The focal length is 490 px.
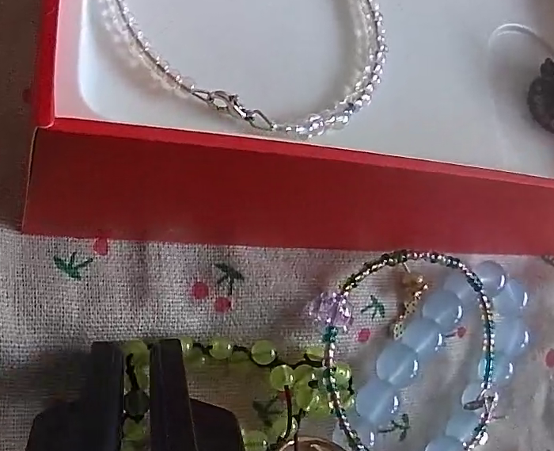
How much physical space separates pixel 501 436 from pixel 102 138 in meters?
0.155

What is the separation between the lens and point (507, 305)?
0.177 meters

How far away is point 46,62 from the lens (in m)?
0.073

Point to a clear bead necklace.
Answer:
(243, 18)

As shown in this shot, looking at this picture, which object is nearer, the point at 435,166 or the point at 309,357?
the point at 435,166

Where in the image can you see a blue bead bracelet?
[431,378]

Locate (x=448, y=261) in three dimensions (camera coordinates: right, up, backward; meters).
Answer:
(0.051, -0.011, -0.166)

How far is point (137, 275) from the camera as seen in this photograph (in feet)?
0.423

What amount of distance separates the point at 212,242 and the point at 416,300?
0.063 metres

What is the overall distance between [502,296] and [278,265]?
8.0 cm

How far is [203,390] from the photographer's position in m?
0.131

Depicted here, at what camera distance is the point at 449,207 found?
0.392ft

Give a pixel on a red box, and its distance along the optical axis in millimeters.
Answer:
(341,193), 105 millimeters

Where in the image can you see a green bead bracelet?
[270, 372]

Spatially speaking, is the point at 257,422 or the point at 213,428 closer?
the point at 213,428

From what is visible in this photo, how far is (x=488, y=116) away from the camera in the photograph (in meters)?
0.143

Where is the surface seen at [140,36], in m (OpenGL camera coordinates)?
(-0.024, 0.035, -0.102)

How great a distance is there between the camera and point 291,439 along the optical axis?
0.450 ft

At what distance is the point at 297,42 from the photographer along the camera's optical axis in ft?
0.393

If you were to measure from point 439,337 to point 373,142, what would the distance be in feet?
0.228

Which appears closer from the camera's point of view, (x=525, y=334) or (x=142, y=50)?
(x=142, y=50)
